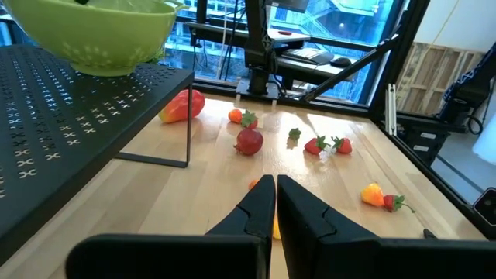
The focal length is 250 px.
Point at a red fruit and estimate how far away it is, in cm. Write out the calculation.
Pixel: (250, 139)
Edge pixels: (245, 154), (253, 129)
Apparent size = √((253 - 245)² + (154 - 129)²) = 26 px
Physical size ≈ 4.8 cm
Depth = focal length × physical size / apparent size = 250 × 4.8 / 26 = 46.2 cm
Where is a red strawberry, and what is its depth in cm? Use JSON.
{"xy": [342, 146], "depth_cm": 51.8}
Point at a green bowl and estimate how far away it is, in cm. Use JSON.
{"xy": [107, 39], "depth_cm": 20.7}
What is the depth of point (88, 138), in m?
0.154
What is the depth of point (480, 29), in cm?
282.5
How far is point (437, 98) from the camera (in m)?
3.234
